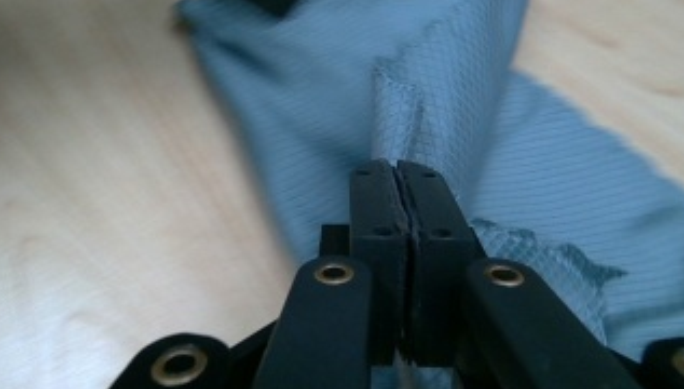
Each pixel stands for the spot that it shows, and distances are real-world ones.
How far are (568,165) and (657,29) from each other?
9.5cm

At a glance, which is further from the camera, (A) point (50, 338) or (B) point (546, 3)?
(B) point (546, 3)

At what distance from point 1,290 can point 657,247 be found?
7.84 inches

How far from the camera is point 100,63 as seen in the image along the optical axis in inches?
6.89

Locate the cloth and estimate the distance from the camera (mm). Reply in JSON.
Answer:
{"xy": [458, 89], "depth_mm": 158}

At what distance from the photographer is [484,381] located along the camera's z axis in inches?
2.75

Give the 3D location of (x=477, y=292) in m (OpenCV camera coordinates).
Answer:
(0.020, 0.014, 0.068)

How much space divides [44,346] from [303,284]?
9.7 centimetres

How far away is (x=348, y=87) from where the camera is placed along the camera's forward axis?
0.567ft

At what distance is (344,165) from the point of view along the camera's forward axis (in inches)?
6.22

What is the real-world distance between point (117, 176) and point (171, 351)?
108 millimetres

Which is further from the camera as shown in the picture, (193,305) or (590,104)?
(590,104)

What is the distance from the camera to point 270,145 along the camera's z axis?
159 mm

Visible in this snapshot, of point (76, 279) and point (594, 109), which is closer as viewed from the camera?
point (76, 279)

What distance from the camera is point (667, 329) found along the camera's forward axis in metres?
0.122

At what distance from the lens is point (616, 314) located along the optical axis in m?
0.125

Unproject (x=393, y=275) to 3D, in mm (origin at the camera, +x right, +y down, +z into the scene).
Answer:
(9, 14, 81)

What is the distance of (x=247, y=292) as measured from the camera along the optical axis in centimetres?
13.8
